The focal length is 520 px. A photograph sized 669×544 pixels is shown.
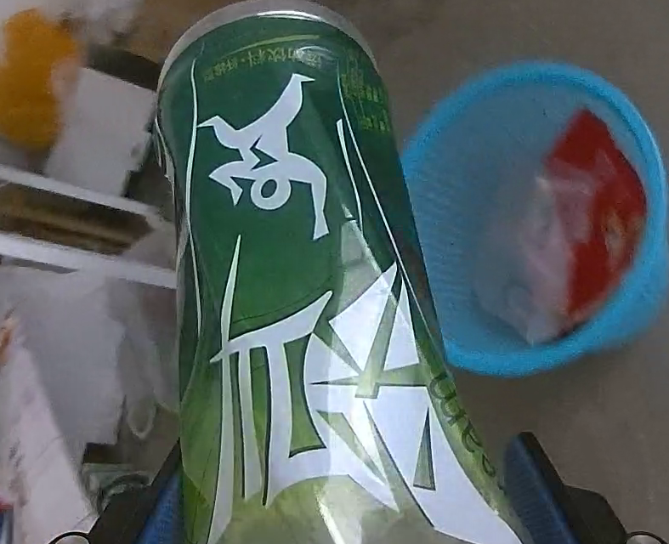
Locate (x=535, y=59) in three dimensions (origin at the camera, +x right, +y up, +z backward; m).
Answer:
(0.272, 0.298, -0.641)

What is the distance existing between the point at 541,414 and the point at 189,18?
1.265 metres

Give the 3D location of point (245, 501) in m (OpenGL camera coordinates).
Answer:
(-0.016, -0.040, -0.085)

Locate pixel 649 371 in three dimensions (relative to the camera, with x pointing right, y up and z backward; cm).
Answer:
(32.4, -9.7, -46.0)

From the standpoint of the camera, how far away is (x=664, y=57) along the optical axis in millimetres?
502

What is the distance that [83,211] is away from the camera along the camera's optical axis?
1543mm

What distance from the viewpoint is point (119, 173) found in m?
1.571

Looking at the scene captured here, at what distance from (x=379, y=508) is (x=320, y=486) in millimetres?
11

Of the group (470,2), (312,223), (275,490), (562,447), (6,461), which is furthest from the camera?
(470,2)

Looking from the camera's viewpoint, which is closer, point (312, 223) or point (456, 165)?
point (312, 223)

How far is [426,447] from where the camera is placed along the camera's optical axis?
0.087 m

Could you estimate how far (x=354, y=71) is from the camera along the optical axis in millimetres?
138

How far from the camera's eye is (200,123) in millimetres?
127

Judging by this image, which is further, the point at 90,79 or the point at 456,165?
the point at 90,79

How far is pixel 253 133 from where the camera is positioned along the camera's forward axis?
0.121m

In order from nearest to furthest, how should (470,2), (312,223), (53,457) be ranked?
(312,223)
(53,457)
(470,2)

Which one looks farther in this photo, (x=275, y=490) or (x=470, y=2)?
(x=470, y=2)

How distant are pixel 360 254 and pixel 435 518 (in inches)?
2.10

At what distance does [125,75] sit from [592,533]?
175.4 centimetres

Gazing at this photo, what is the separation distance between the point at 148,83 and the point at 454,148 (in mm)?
1370

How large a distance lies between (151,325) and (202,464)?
47.69 inches

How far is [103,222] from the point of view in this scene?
1554 millimetres

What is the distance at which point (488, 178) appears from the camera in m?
0.508
